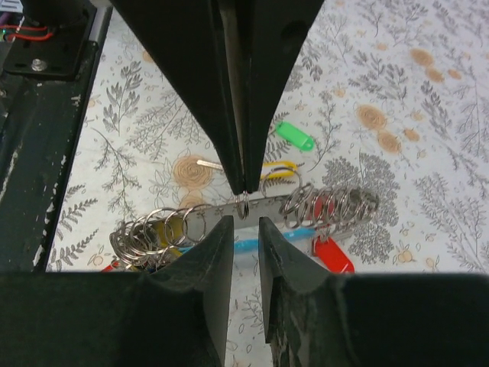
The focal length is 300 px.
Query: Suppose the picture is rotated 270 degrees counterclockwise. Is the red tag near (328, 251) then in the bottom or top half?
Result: bottom
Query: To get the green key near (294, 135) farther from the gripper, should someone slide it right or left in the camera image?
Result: right
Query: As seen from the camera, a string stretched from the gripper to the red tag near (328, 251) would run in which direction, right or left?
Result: right
